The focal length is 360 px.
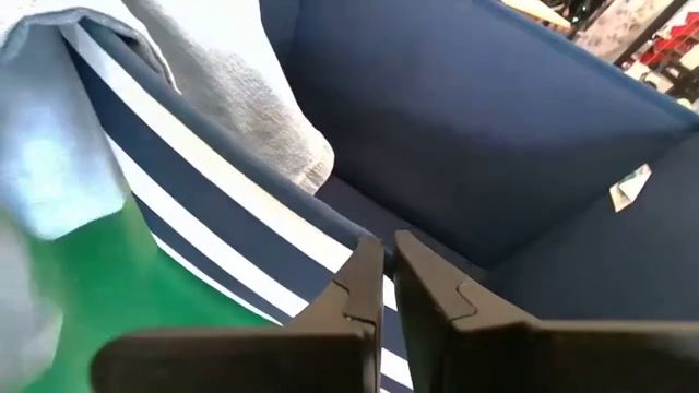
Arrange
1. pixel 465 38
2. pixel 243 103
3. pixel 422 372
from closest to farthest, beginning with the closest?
pixel 422 372, pixel 243 103, pixel 465 38

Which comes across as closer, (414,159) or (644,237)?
(644,237)

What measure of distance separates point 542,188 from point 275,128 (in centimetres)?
30.8

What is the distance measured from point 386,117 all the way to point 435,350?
36.5 cm

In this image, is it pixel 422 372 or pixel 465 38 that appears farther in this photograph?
pixel 465 38

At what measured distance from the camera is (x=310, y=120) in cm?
45.6

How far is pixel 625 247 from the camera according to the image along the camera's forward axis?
0.306m

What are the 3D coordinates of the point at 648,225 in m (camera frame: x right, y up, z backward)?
(0.252, -0.024, -0.295)

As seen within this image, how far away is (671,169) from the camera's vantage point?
306 mm

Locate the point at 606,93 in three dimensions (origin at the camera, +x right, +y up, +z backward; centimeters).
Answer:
(23.0, 9.4, -31.3)

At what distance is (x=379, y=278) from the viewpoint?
2.89 inches

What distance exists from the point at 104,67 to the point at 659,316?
36.6 centimetres

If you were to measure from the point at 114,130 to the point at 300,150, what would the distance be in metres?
0.109

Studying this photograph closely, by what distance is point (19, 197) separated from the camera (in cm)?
18.1

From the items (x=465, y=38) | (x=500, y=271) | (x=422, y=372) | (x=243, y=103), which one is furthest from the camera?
(x=500, y=271)

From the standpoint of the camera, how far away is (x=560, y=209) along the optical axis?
0.396m

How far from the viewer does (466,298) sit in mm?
65

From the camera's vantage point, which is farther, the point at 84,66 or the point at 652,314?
the point at 652,314

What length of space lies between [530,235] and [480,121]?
6.50 inches

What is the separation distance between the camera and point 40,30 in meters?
0.142

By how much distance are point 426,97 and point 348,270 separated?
33.4 cm

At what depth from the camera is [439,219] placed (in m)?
0.473

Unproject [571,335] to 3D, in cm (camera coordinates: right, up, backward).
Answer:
(2.2, -1.4, -3.4)
